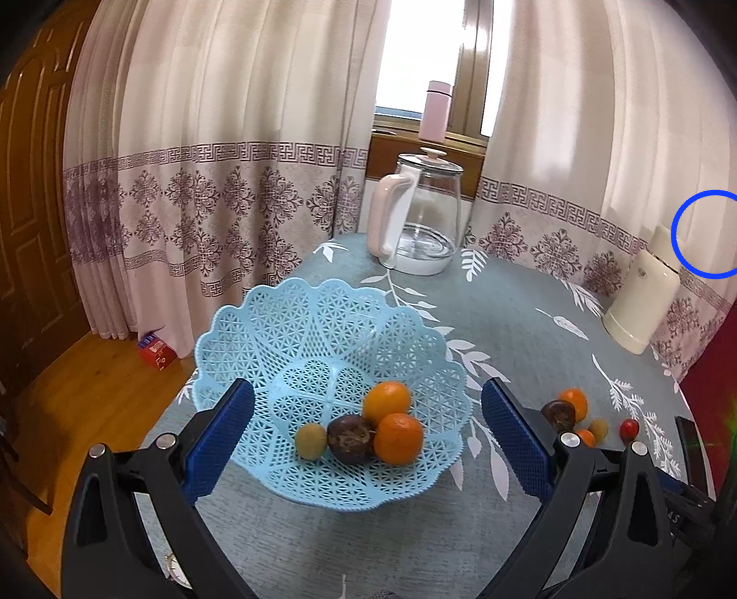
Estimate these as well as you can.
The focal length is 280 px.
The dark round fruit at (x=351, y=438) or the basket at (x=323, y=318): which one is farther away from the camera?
The basket

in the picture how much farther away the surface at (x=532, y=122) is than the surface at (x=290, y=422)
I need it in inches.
9.4 inches

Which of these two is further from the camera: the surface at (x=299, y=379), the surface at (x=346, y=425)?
The surface at (x=299, y=379)

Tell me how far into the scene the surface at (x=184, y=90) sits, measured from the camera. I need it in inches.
21.7 inches

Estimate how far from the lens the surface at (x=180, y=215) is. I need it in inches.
30.0 inches

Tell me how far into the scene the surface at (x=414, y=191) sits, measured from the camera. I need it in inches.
15.9 inches

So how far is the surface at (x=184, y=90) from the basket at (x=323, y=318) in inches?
34.8 inches

